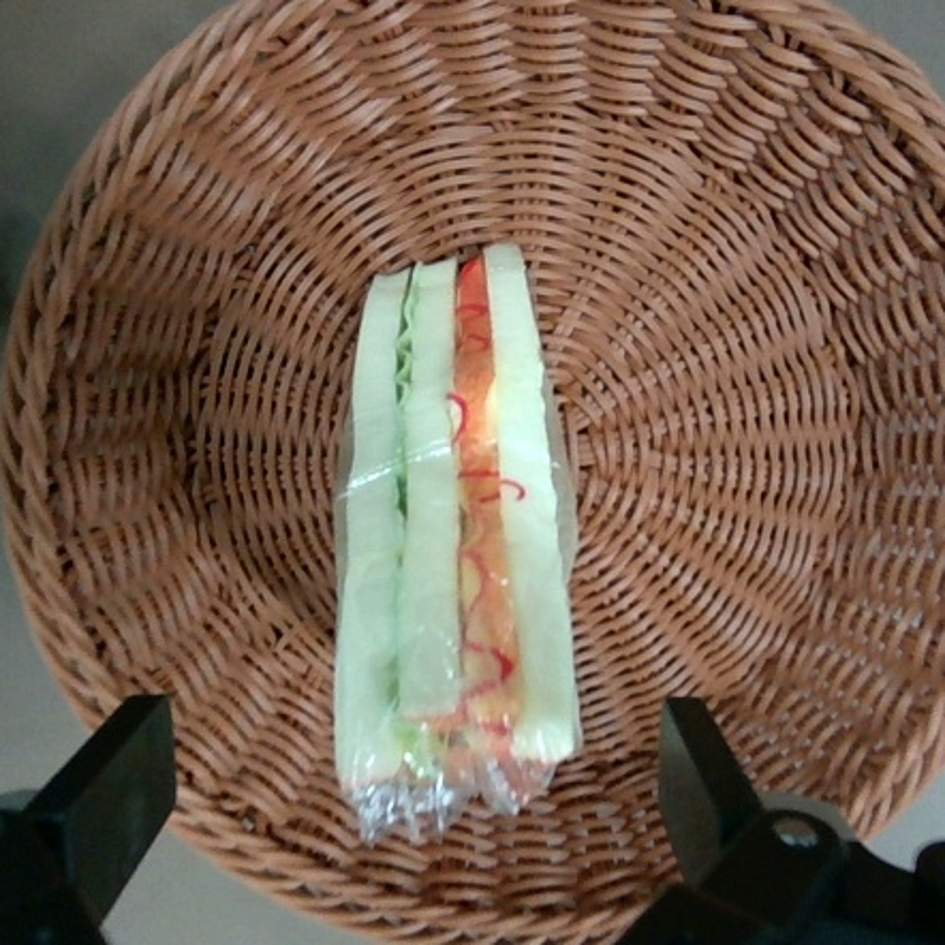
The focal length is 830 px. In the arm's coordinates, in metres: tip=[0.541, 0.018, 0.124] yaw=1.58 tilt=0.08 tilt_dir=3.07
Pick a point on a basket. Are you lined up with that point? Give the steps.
Basket: pixel (785, 272)
Where the gripper would land: (423, 708)
Offset right in the picture ≈ 0.110 m
Offset up in the picture ≈ 0.096 m
Picture right, in the arm's axes = (cos(yaw), sin(yaw)) = (cos(1.58), sin(1.58)) = (-0.009, 1.000)
Picture up, in the arm's axes = (-sin(yaw), cos(yaw)) = (-1.000, -0.009)
Move = offset right × picture right + offset up × picture up = 0.110 × (-0.009, 1.000) + 0.096 × (-1.000, -0.009) = (-0.097, 0.109) m
New position = tip + move = (0.541, 0.018) + (-0.097, 0.109) = (0.444, 0.127) m
Distance to move = √((-0.097)² + 0.109²) = 0.146 m
Lined up (within 0.02 m)? 0.146 ≥ 0.02, so no
